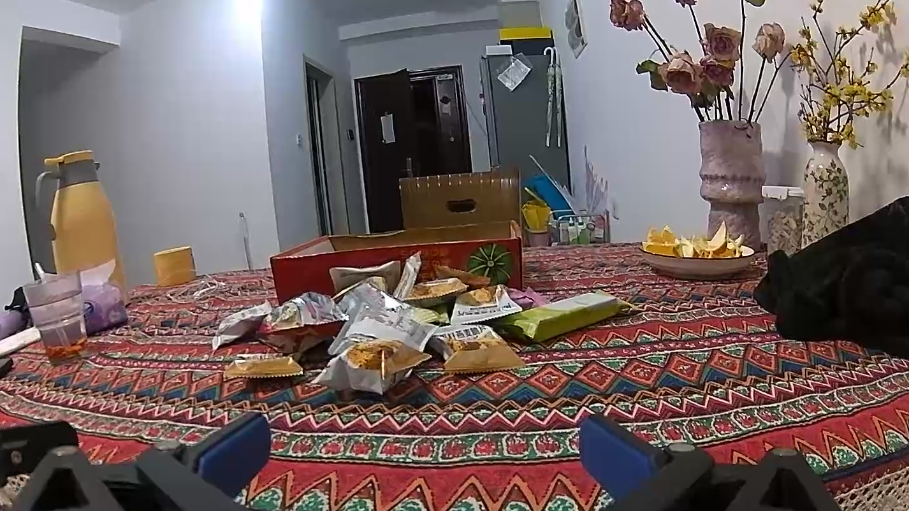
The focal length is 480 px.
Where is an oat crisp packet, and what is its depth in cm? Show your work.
Pixel: (370, 364)
Edges: (367, 391), (374, 340)
Apparent size = √((374 − 367)² + (391 − 340)²) = 51 px
Physical size ≈ 3.7 cm
Depth = focal length × physical size ÷ apparent size = 480 × 3.7 ÷ 51 = 34.8 cm
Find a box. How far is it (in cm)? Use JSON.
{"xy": [487, 250], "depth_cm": 56.3}
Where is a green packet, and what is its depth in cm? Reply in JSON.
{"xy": [537, 324], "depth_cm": 39.4}
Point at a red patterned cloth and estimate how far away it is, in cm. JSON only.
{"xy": [458, 459], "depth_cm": 24.6}
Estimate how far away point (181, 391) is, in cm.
36.5
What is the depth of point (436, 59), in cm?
453.9
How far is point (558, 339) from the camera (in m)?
0.410
